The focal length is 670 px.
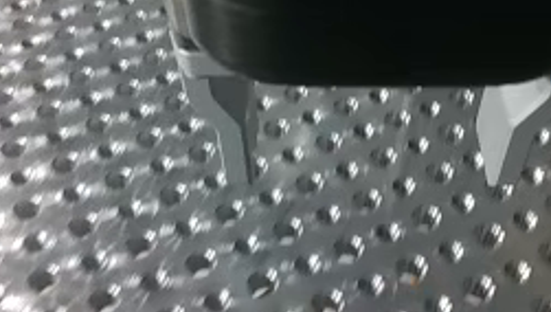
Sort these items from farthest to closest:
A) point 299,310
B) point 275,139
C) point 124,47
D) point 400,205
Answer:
point 124,47 → point 275,139 → point 400,205 → point 299,310

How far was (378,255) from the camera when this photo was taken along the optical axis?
20.4 centimetres

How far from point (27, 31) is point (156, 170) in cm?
9.7

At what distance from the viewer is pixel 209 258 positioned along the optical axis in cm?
20.6

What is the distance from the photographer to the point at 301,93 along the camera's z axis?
0.835 feet

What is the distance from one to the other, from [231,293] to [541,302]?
0.297 ft

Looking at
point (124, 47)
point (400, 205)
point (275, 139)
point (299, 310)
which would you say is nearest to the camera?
point (299, 310)

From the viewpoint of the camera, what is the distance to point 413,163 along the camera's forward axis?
0.23m

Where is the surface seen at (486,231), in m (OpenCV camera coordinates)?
(0.067, 0.024, 0.210)

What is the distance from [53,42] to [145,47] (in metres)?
0.04

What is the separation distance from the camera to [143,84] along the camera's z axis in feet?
0.85

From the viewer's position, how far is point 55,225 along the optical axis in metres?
0.22

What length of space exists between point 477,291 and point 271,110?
98mm

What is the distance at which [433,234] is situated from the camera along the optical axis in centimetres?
20.9

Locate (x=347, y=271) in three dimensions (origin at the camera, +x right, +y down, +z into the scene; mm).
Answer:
(22, 35, 201)

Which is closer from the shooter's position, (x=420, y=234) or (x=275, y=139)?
(x=420, y=234)

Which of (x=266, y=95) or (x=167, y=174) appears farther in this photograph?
(x=266, y=95)

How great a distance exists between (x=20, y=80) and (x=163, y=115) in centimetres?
5.9

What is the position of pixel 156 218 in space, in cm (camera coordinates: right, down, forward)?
(-3.8, 2.0, 21.6)

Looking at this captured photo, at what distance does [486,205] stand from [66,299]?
0.13 m

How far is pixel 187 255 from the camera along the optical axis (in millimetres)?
206

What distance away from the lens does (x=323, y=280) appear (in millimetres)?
199

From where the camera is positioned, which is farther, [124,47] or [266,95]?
[124,47]
